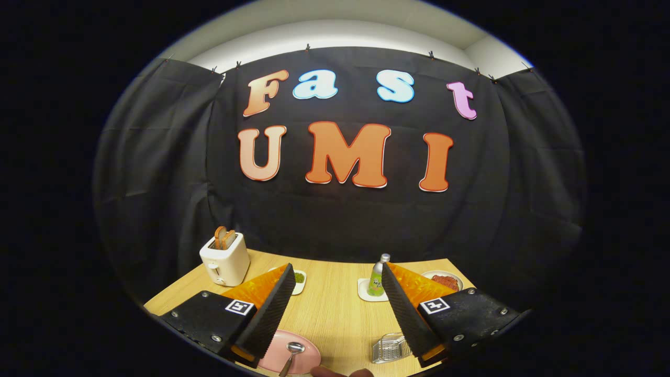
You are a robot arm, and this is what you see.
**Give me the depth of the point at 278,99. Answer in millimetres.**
Maybe 690 millimetres.

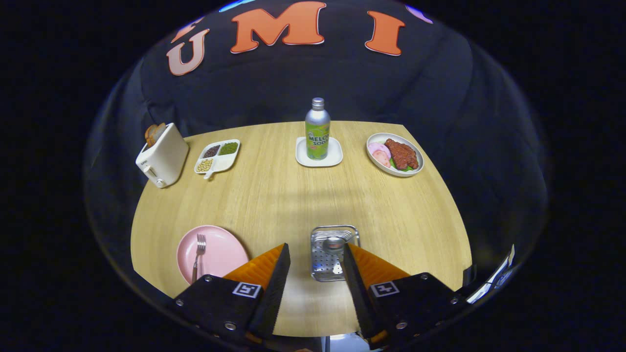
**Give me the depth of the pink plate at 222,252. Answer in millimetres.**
Maybe 276 millimetres.

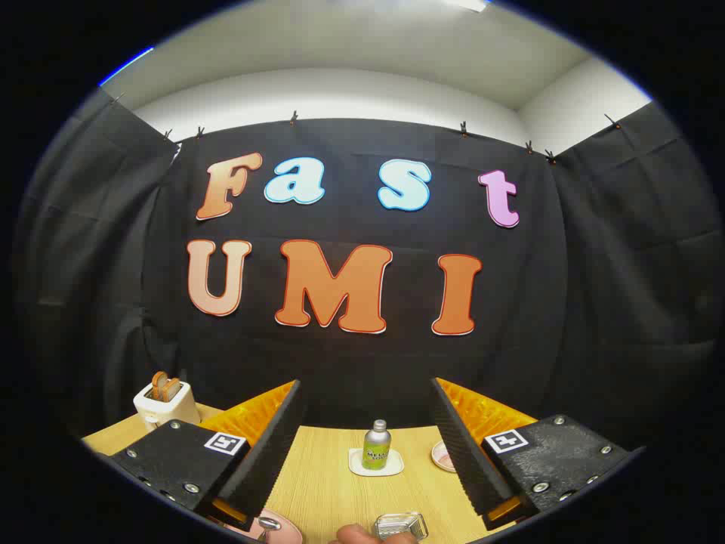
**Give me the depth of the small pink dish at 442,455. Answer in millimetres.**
Maybe 434 millimetres.

